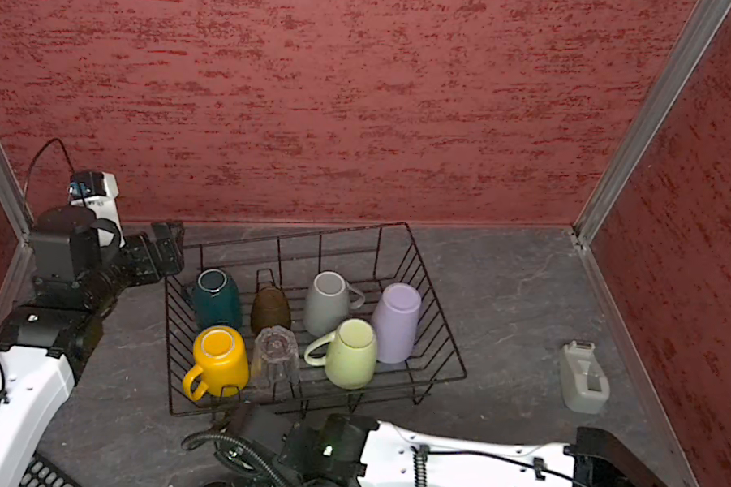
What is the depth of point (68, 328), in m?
0.56
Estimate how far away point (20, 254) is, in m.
1.25
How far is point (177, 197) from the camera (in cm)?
122.1
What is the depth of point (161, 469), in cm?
90.7
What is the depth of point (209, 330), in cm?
92.0
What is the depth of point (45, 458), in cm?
91.5
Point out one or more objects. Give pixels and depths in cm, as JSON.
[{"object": "teal green cup", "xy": [215, 297], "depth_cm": 95.1}]
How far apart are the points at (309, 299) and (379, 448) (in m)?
0.47
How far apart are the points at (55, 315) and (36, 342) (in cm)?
3.5
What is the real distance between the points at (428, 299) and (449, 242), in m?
0.27
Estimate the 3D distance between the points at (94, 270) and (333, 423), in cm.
29.3
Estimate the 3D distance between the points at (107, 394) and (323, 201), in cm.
57.3
